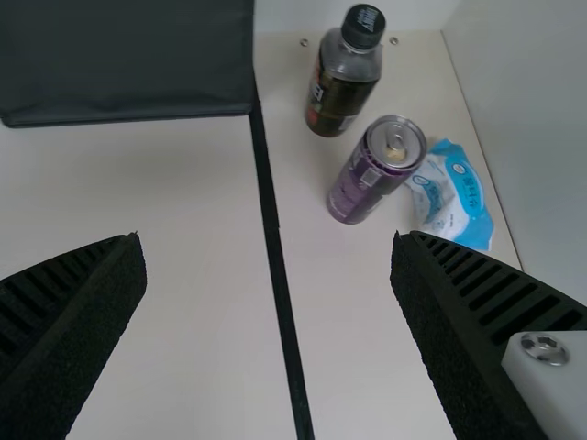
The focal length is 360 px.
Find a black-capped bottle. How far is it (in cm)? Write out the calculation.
Position in the image: (347, 69)
Edges: (316, 63), (378, 78)
Span in the image = √((378 − 316)² + (78 − 63)²) = 64 px
Real span ≈ 6.8 cm
Depth = focal length × real span ÷ span in the image = 360 × 6.8 ÷ 64 = 38.2 cm
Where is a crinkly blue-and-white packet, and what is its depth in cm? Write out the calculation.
Position in the image: (449, 201)
Edges: (415, 209), (482, 189)
Span in the image = √((482 − 415)² + (209 − 189)²) = 70 px
Real span ≈ 8.0 cm
Depth = focal length × real span ÷ span in the image = 360 × 8.0 ÷ 70 = 41.1 cm
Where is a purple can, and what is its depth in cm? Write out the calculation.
Position in the image: (390, 151)
Edges: (354, 150), (394, 190)
Span in the image = √((394 − 354)² + (190 − 150)²) = 57 px
Real span ≈ 5.2 cm
Depth = focal length × real span ÷ span in the image = 360 × 5.2 ÷ 57 = 32.8 cm
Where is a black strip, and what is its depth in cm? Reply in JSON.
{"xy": [300, 407], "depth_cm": 37.3}
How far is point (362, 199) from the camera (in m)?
0.368
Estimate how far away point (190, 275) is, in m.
0.400
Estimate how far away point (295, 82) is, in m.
0.503
